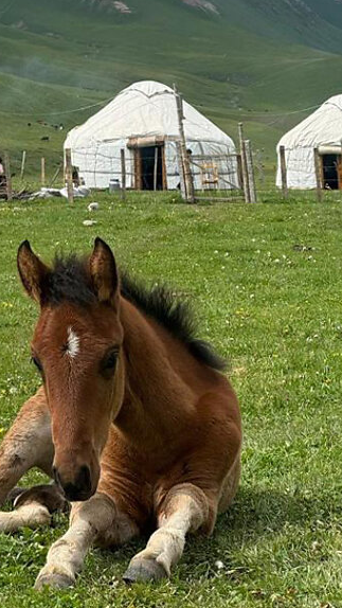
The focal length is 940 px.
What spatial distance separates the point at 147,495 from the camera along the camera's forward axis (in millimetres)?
5536

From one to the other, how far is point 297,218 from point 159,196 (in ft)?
42.7

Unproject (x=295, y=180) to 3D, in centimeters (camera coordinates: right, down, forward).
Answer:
(742, -734, 5571)

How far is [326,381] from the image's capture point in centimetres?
989

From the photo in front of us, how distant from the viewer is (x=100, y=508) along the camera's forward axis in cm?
525

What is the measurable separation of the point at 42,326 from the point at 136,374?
729 millimetres

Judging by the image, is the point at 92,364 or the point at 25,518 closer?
the point at 92,364

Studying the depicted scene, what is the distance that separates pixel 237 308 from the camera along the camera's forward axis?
46.1 ft

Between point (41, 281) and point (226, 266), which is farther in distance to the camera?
point (226, 266)

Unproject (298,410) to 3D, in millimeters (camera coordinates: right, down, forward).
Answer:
(1197, 1000, 9008)

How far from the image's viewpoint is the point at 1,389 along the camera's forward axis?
10.0m

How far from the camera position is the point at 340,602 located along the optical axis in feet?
14.5

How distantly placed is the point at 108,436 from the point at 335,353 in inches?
245

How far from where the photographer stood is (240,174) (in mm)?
39407

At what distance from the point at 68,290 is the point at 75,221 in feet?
70.7

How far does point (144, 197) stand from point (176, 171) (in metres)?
14.7

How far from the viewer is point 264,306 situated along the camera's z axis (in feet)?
46.8

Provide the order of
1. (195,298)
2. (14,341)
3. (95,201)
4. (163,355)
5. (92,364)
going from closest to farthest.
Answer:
1. (92,364)
2. (163,355)
3. (14,341)
4. (195,298)
5. (95,201)

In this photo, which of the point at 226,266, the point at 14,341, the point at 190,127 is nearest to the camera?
the point at 14,341

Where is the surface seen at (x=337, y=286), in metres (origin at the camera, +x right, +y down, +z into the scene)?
(2.78, -0.30, 15.88)

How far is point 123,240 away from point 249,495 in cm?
1592

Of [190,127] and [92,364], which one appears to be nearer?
[92,364]

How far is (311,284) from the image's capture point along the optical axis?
53.1 feet
